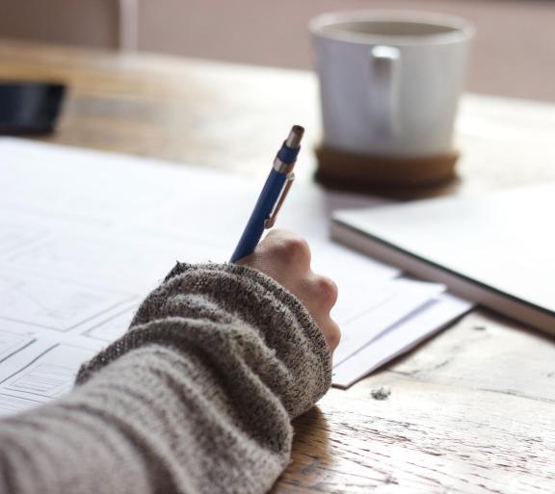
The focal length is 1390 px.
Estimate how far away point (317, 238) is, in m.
0.80
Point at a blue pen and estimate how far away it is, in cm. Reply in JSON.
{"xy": [271, 195], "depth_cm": 61.1}
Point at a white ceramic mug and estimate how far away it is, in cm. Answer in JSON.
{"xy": [389, 80], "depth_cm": 87.5}
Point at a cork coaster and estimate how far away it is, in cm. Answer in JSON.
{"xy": [383, 169], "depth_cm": 91.4}
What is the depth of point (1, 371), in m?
0.60
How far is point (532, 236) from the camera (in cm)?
77.2
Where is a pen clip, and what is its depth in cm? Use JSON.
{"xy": [279, 201], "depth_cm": 61.2}
